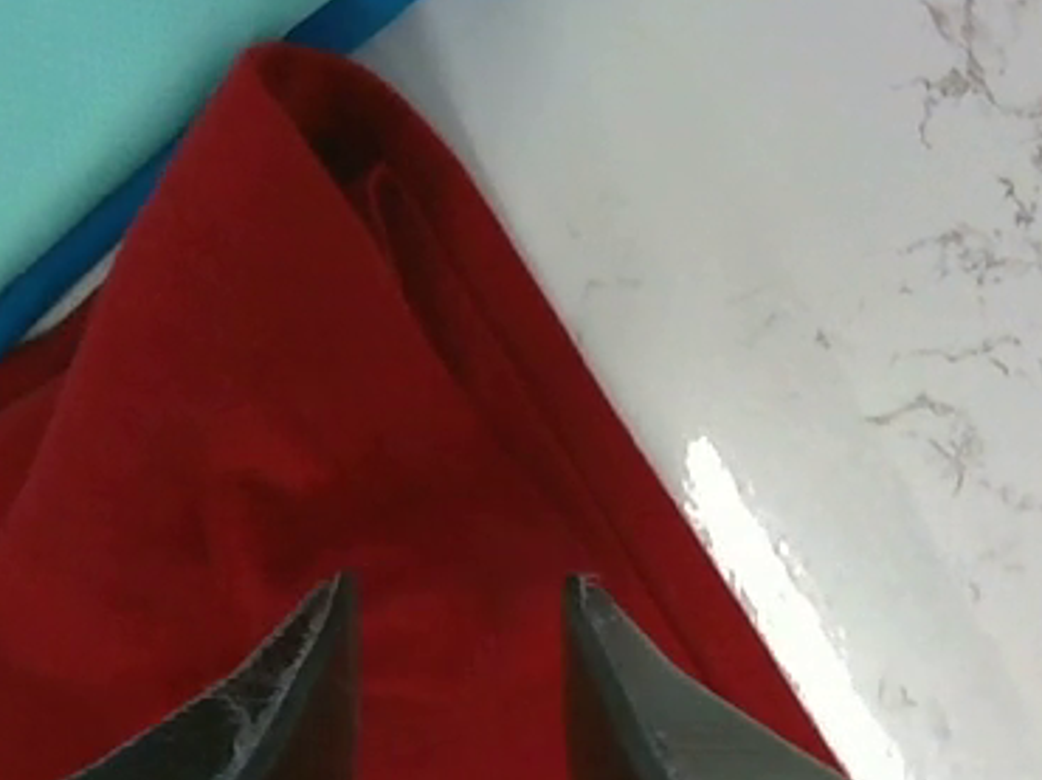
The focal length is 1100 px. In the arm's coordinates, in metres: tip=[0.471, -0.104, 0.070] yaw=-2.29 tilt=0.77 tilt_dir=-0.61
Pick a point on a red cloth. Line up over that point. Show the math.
Red cloth: at (316, 381)
Where the gripper would land: (484, 550)
Gap right in the image ≈ -0.026 m
Gap up in the image ≈ 0.029 m
Image right, in the arm's axes = (cos(yaw), sin(yaw)) = (cos(-2.29), sin(-2.29)) = (-0.659, -0.752)
Image up, in the arm's axes = (-sin(yaw), cos(yaw)) = (0.752, -0.659)
Move = gap right × image right + gap up × image up = -0.026 × (-0.659, -0.752) + 0.029 × (0.752, -0.659) = (0.039, 0.000) m
Target = tip + move = (0.471, -0.104) + (0.039, 0.000) = (0.510, -0.104) m
Length of the move = √(0.039² + 0.000²) = 0.039 m
Lined up already (within 0.02 m)? 0.039 ≥ 0.02, so no
